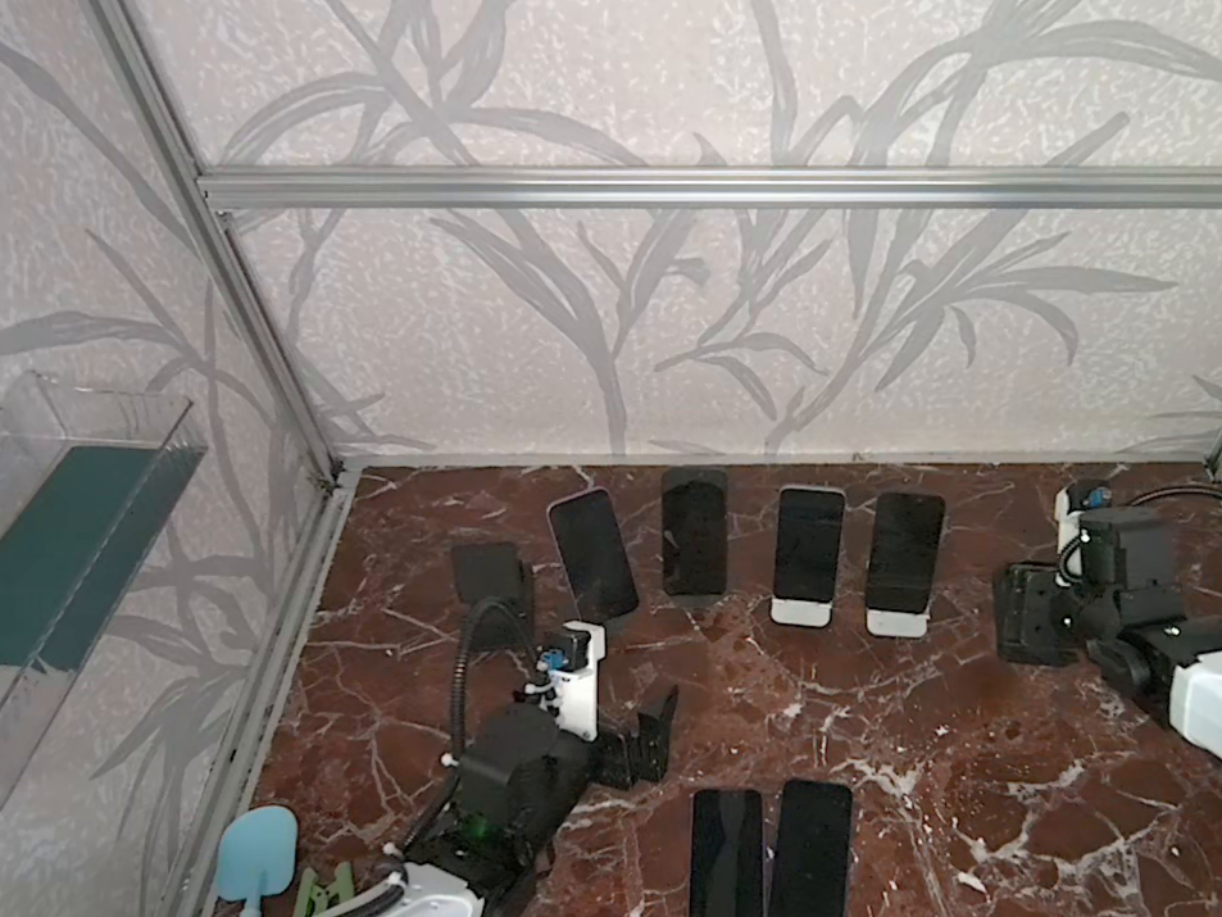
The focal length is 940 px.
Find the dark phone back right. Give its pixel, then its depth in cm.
(902, 591), 105.1 cm
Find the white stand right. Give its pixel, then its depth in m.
(881, 622), 1.075 m
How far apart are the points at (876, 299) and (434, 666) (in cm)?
66.1
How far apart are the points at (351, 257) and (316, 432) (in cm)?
27.7
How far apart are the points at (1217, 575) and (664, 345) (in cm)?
72.8
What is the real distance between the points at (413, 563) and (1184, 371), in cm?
99.1
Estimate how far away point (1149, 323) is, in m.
1.143
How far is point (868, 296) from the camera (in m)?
1.111
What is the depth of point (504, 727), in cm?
68.3
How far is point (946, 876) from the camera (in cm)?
89.7
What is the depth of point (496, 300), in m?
1.108
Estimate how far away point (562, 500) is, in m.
0.994
